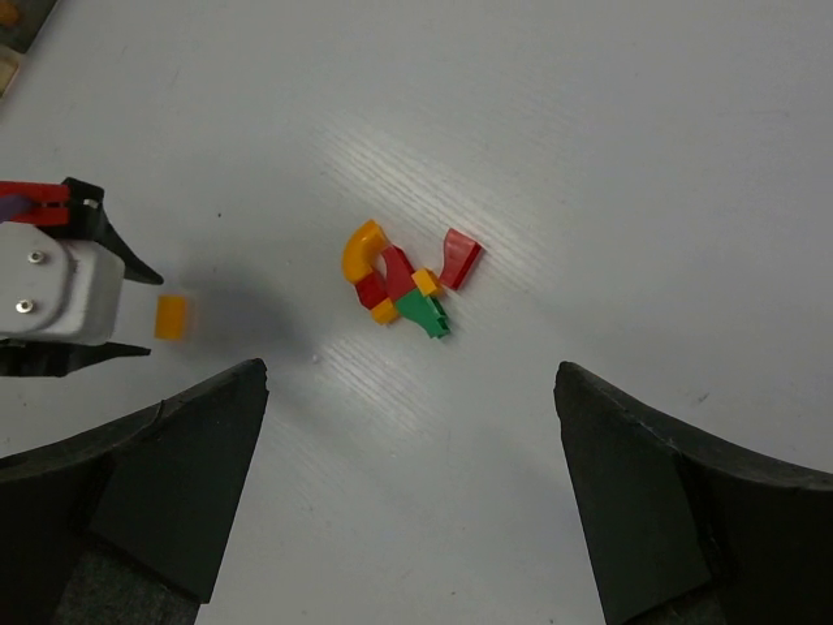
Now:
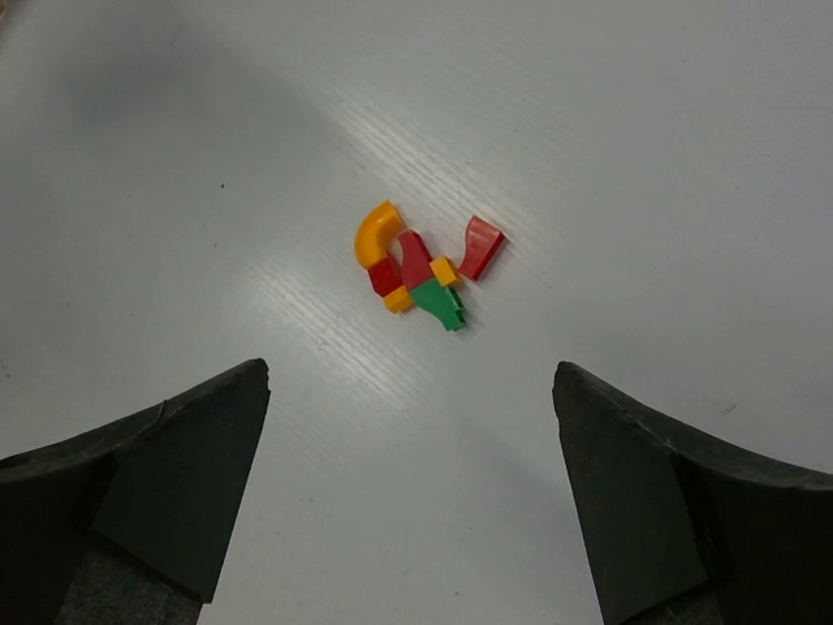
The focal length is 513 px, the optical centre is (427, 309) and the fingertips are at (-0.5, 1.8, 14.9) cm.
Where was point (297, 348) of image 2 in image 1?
[291, 363]
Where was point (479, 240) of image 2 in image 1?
[456, 251]
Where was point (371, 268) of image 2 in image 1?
[358, 283]
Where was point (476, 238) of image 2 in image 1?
[453, 249]
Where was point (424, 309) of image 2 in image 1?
[409, 319]
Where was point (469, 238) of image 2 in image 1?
[447, 250]
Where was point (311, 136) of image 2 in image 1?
[298, 165]
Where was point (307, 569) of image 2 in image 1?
[309, 577]
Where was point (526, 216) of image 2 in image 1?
[501, 227]
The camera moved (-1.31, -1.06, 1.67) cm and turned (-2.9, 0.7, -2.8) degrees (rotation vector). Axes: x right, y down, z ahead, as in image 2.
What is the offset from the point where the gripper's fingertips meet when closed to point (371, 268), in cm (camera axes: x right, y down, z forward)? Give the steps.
In image 1: (358, 283)
Lens distortion: small
Corrected for the turn = (358, 283) rotated by (2.9, -0.7, 2.8) degrees = (353, 253)
Parallax in x = 353 − 371 = -18 px
Pixels from centre = 353 − 427 = -74 px
Depth = (focal length × move right − pixels from centre × move ahead) / parallax = (513 × (-1.31) − (-74) × 1.67) / (-18) = (-672.03 − (-123.58)) / (-18) = -548.45 / (-18) = 30.5 cm
Right of the camera = (x − centre x) × depth / focal length = (371 − 427) × 30.5 / 513 = -3.3 cm
Down from the camera = (y − centre y) × depth / focal length = (268 − 309) × 30.5 / 513 = -2.4 cm
Offset = (right, down, depth) − fingertips = (-3.3, -2.4, 30.5) − (-0.5, 1.8, 14.9) = (-2.8, -4.2, 15.6) cm
Would closing now pinch that exact spot? no
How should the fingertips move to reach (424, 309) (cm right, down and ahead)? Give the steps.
In image 1: (409, 319)
Lens distortion: small
Corrected for the turn = (409, 319) rotated by (2.9, -0.7, 2.8) degrees = (403, 292)
Parallax in x = 403 − 424 = -21 px
Pixels from centre = 403 − 427 = -24 px
Depth = (focal length × move right − pixels from centre × move ahead) / parallax = (513 × (-1.31) − (-24) × 1.67) / (-21) = (-672.03 − (-40.08)) / (-21) = -631.95 / (-21) = 30.1 cm
Right of the camera = (x − centre x) × depth / focal length = (424 − 427) × 30.1 / 513 = -0.2 cm
Down from the camera = (y − centre y) × depth / focal length = (309 − 309) × 30.1 / 513 = 0.0 cm
Offset = (right, down, depth) − fingertips = (-0.2, 0.0, 30.1) − (-0.5, 1.8, 14.9) = (0.3, -1.8, 15.2) cm
Would closing now pinch that exact spot? no
